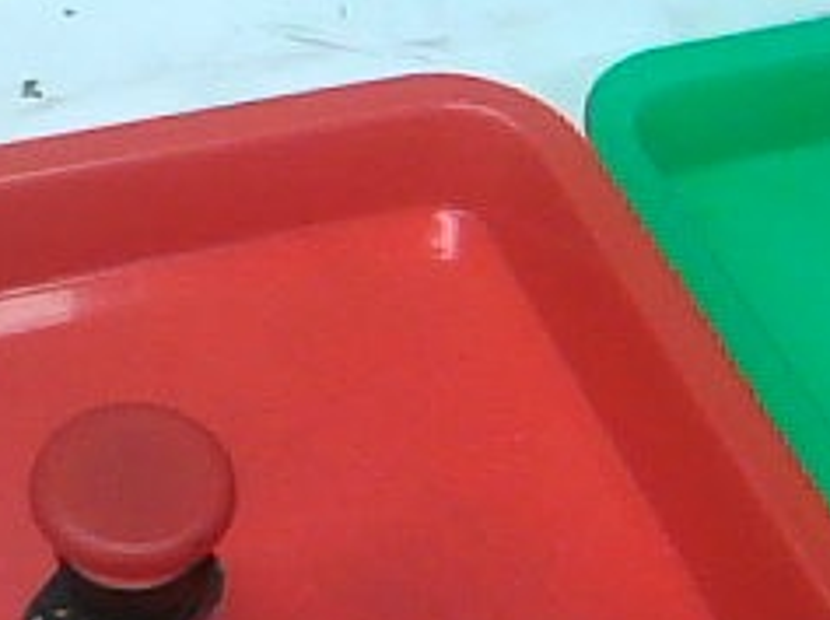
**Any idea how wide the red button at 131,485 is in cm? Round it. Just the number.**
4

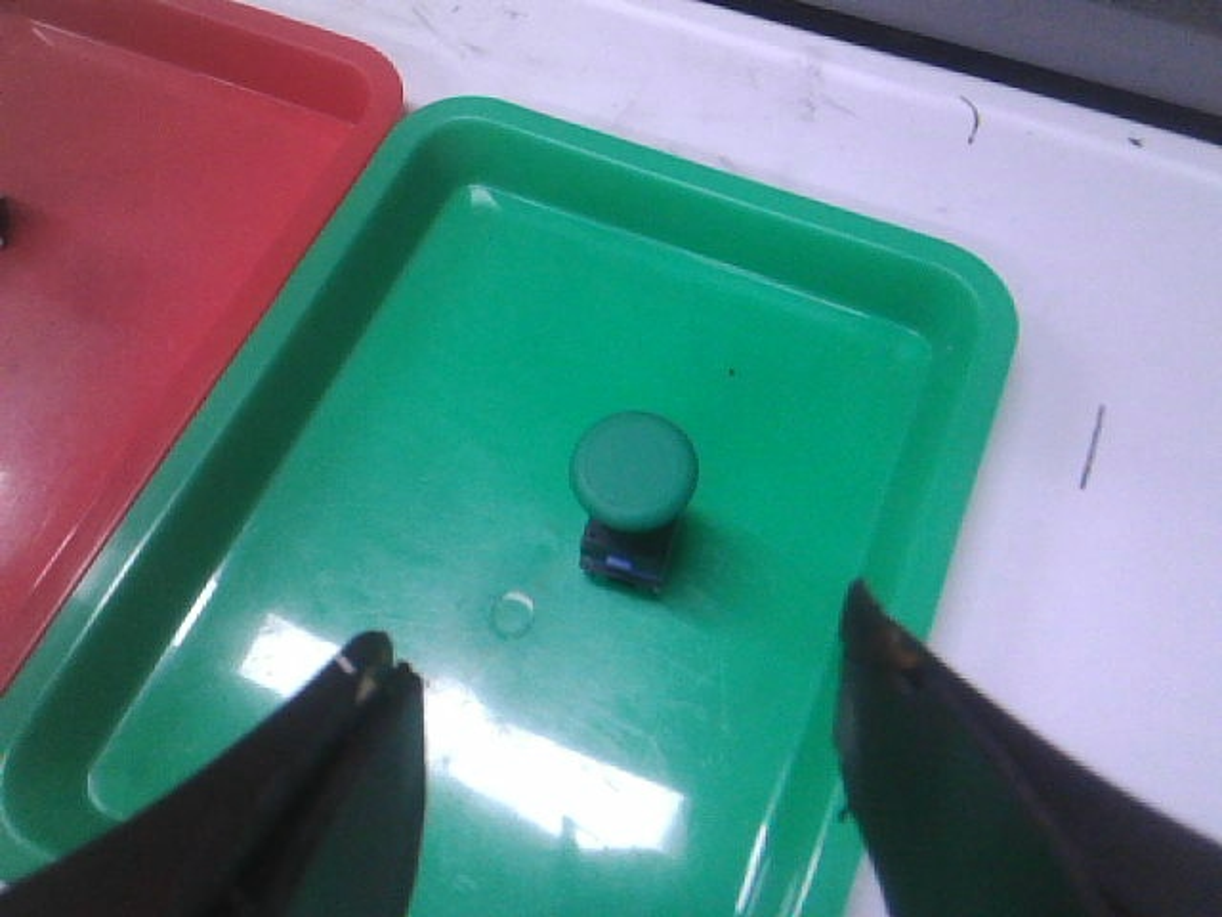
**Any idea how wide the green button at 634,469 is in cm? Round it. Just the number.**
4

